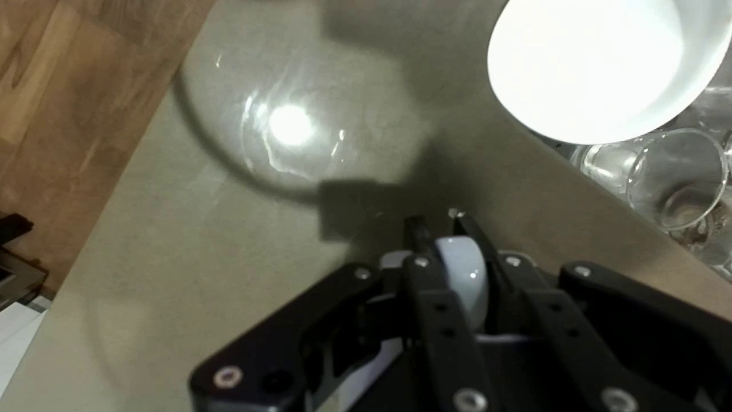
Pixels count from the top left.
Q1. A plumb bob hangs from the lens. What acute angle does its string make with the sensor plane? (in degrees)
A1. 73°

